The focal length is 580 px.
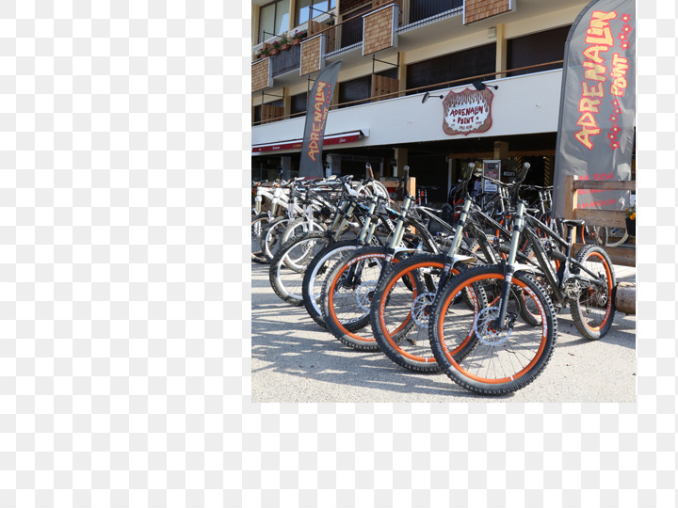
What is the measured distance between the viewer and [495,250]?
3.65m

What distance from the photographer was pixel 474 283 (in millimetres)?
3111

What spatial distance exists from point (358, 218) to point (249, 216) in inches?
90.9

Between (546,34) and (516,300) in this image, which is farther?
(546,34)

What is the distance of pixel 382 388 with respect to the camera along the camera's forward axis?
10.2 ft

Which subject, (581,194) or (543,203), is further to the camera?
(543,203)

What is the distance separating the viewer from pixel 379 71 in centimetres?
1706

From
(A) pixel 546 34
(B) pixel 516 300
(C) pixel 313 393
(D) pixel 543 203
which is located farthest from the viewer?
(A) pixel 546 34

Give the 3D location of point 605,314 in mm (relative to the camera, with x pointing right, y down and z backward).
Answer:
(1966, 448, -4179)

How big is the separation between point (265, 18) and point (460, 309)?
20.9 meters

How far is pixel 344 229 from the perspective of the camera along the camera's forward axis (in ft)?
14.6

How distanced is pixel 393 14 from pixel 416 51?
1.26 meters

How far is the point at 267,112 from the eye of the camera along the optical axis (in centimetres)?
2145

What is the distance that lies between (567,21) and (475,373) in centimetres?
1078

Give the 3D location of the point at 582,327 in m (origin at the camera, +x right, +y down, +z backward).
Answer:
(1.67, 0.51, -3.90)

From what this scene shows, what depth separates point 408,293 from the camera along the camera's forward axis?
12.0 feet

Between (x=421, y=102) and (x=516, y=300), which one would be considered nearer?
(x=516, y=300)

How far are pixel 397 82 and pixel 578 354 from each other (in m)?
13.6

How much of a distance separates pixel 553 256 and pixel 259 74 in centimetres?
1874

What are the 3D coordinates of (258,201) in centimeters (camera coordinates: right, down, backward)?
(-115, -74, -830)

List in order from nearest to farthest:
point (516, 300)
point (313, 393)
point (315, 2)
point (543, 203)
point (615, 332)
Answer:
point (313, 393) → point (516, 300) → point (615, 332) → point (543, 203) → point (315, 2)

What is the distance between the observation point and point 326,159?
18.0 m

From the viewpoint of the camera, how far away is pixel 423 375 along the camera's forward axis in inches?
130
